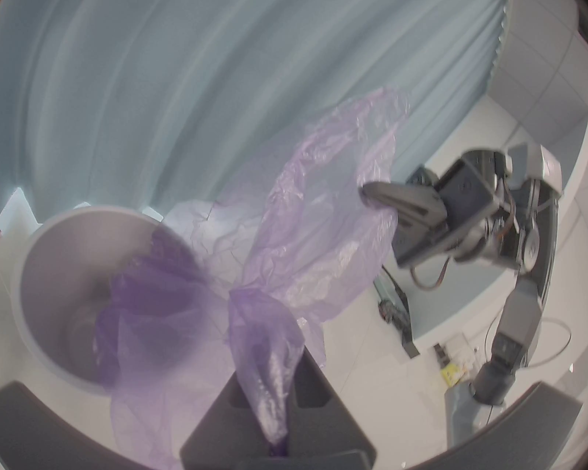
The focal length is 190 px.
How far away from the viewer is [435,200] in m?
0.14

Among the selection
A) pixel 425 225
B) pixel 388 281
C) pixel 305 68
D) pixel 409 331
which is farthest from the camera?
pixel 388 281

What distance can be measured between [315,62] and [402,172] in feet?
4.78

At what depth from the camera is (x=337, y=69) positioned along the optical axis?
0.43 meters

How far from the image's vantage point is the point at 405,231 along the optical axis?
0.570 ft

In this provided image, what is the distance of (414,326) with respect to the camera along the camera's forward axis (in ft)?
4.23

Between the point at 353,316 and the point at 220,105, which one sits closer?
the point at 220,105

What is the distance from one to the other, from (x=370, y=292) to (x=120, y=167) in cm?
157.9

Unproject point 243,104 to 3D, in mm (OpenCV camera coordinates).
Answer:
(-106, -290, 361)

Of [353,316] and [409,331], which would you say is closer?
[353,316]

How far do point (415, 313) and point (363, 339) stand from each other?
927 millimetres

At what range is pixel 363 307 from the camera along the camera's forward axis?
113.2 cm

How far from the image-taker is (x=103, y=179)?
293mm

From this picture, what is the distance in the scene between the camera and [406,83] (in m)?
0.61

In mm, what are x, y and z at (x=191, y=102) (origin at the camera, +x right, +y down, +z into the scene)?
(-205, -276, 308)

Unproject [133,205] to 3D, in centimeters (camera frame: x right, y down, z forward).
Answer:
(-37.0, -7.0, 34.5)

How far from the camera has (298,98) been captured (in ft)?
1.52

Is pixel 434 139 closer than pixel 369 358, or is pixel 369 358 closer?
pixel 369 358

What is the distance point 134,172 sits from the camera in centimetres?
30.3

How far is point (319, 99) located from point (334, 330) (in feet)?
2.82

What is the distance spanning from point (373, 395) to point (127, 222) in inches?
39.50

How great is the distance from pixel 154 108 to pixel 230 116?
16.8 centimetres

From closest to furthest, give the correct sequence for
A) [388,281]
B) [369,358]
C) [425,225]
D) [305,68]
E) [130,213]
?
1. [425,225]
2. [130,213]
3. [305,68]
4. [369,358]
5. [388,281]
